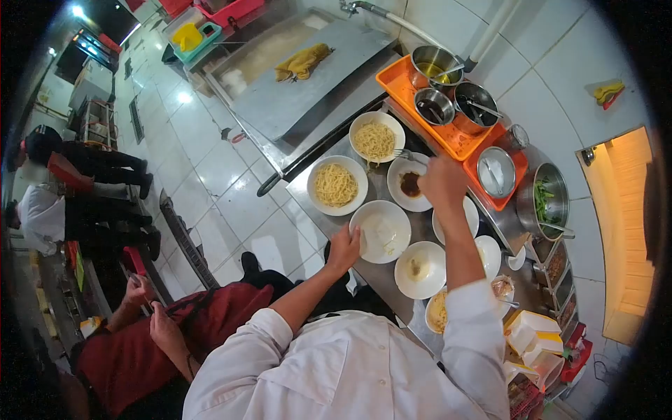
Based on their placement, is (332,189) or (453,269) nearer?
(453,269)

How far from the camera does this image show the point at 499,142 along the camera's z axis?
1.500 feet

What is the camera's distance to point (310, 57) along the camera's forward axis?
0.548 meters

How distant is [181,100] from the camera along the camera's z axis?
1.710 metres

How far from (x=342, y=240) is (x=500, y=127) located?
562mm

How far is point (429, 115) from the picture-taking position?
0.504 metres

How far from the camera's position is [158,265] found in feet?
4.751

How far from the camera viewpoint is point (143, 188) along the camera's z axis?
1.608 m

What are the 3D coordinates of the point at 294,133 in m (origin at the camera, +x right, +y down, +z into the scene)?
(-0.111, -0.231, 0.612)

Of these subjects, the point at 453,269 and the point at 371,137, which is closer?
the point at 453,269

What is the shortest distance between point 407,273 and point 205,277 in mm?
1550

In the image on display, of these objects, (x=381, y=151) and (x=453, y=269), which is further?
(x=381, y=151)

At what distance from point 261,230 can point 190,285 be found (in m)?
0.797

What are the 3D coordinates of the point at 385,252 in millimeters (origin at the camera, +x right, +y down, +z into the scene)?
(141, 108, 551)

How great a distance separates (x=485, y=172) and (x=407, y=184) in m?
0.232

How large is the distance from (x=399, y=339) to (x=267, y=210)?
131.9 cm

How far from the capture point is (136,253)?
4.492 feet

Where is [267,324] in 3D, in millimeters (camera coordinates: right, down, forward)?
(-125, 222, 367)

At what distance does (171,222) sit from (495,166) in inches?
85.26

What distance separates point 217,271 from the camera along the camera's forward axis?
1459mm

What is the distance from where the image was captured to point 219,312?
0.564 m
